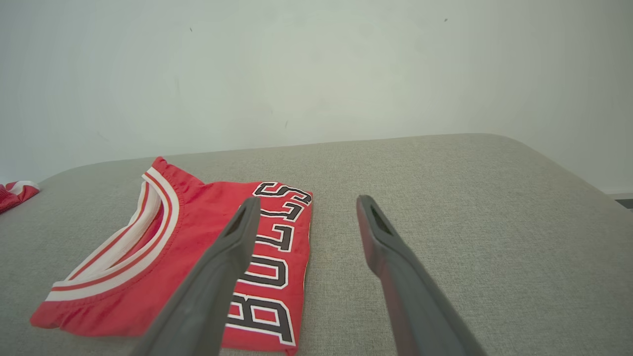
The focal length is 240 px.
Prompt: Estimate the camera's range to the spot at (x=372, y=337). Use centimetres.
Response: 17.6

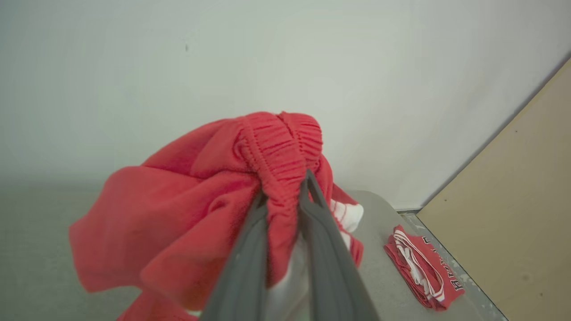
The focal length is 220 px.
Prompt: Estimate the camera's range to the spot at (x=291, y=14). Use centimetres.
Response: 43.9

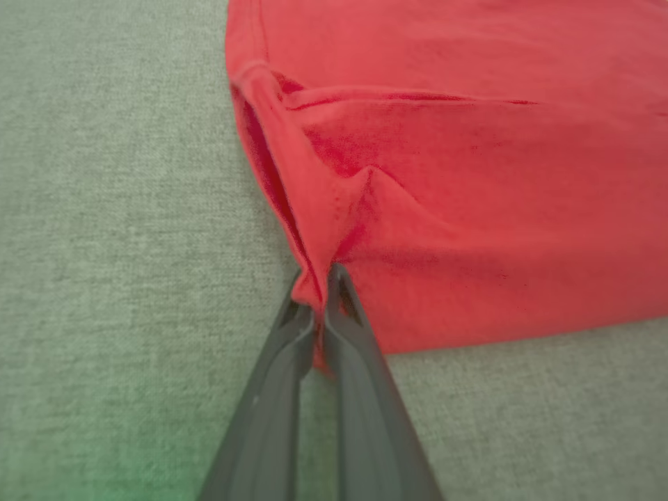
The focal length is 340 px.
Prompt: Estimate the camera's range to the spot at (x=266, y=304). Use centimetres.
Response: 9.0

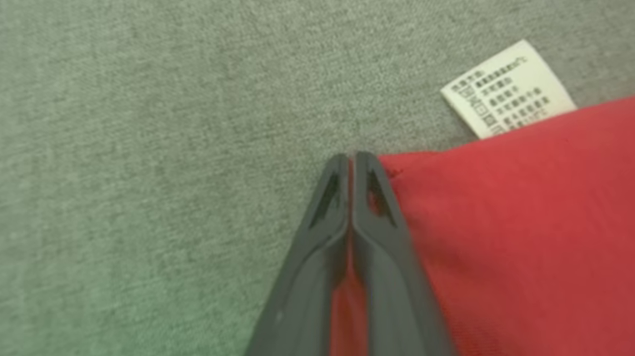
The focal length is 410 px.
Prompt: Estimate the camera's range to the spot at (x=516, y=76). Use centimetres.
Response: 9.5

